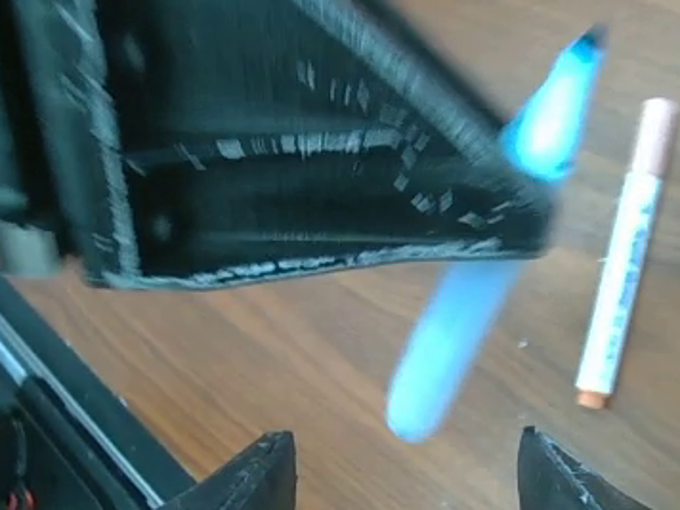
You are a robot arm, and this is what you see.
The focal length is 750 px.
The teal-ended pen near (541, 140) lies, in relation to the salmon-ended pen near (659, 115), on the left side of it in the image.
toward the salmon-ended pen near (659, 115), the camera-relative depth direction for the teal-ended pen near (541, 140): farther
